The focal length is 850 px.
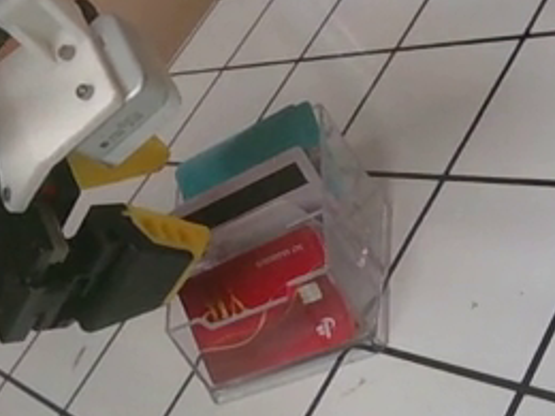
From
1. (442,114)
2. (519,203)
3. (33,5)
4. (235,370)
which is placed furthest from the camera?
(442,114)

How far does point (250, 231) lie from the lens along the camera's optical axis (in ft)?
1.413

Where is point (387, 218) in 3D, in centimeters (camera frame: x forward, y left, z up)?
(44.5, -5.8, -0.6)

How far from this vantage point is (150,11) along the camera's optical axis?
0.867 meters

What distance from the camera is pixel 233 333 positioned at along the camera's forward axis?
1.366 feet

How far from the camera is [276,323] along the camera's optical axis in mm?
405

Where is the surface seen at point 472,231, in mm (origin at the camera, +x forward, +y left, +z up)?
(400, -93, -11)

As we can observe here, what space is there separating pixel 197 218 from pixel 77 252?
11.8 centimetres

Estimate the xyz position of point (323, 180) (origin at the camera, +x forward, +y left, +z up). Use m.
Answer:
(0.410, -0.022, 0.013)

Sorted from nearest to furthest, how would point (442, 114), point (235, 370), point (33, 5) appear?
point (33, 5) < point (235, 370) < point (442, 114)

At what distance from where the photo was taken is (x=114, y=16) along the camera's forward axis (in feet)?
0.979

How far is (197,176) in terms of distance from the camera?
1.524ft

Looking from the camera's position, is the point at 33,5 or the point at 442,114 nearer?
the point at 33,5

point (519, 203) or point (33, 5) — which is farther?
point (519, 203)

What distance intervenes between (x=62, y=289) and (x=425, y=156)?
0.710 feet

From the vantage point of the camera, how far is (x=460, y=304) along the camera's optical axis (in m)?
0.375

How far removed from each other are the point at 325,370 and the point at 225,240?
87 millimetres

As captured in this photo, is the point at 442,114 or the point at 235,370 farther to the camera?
the point at 442,114

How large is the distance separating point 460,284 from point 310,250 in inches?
2.76

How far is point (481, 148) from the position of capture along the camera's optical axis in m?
0.433

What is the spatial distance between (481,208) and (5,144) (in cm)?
22.2

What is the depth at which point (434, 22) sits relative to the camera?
0.539 m
